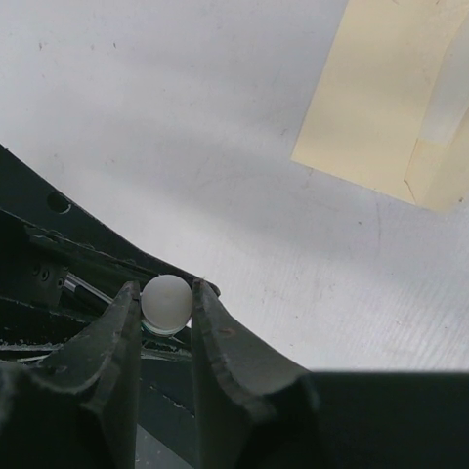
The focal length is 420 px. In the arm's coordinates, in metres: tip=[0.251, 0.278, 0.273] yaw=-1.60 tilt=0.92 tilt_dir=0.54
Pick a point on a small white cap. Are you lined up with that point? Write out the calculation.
Small white cap: pixel (166, 300)
Going straight down, the gripper lands at: (347, 222)
Error right in the picture ≈ 0.008 m (measured in the arm's xy plane; from this camera angle, the point appears left of the landing spot)
Error up in the picture ≈ -0.001 m
Picture right, in the arm's axes = (cos(yaw), sin(yaw)) = (cos(-1.60), sin(-1.60)) = (-0.029, -1.000)
Picture up, in the arm's axes = (-sin(yaw), cos(yaw)) = (1.000, -0.029)
Move = error right × picture right + error up × picture up = 0.008 × (-0.029, -1.000) + (-0.001) × (1.000, -0.029) = (-0.001, -0.008) m
New position = tip + move = (0.251, 0.278) + (-0.001, -0.008) = (0.250, 0.270) m
Distance to move = √((-0.001)² + (-0.008)²) = 0.008 m
Lined up (within 0.02 m)? 0.008 < 0.02, so yes
